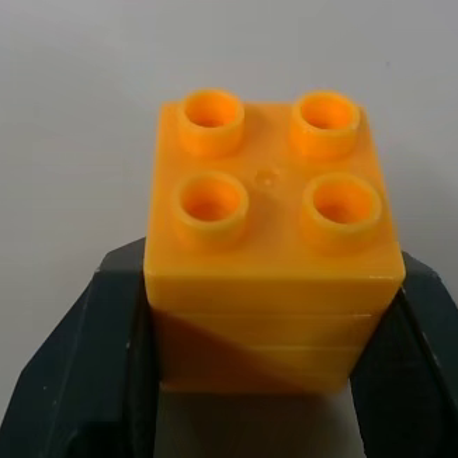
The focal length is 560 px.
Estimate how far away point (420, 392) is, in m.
0.064
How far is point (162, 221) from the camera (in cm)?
7.3
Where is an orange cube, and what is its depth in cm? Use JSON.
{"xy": [273, 260], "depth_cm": 6.9}
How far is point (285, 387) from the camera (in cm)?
8.4
